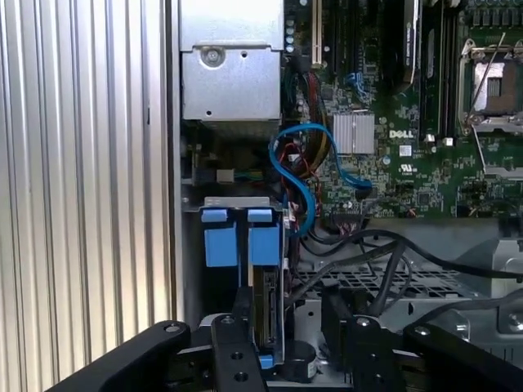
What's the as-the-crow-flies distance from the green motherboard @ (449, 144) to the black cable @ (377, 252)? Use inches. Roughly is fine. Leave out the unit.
5
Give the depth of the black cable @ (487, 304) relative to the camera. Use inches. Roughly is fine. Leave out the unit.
10
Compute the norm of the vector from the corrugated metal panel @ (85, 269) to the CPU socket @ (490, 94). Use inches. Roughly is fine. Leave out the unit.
20
